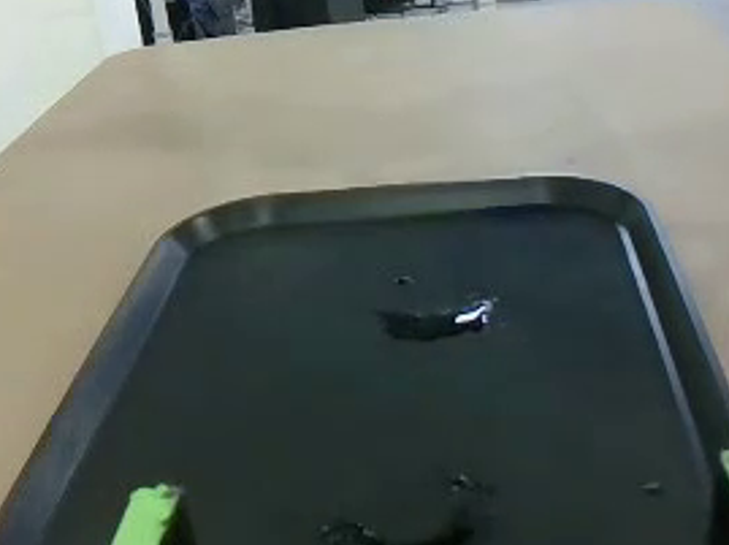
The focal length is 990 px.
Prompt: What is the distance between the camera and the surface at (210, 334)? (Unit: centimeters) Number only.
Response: 43.7

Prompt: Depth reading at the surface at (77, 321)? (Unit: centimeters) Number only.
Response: 46.8

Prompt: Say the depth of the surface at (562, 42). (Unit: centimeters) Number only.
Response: 78.2

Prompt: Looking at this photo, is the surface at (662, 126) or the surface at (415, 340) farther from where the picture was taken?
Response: surface at (662, 126)

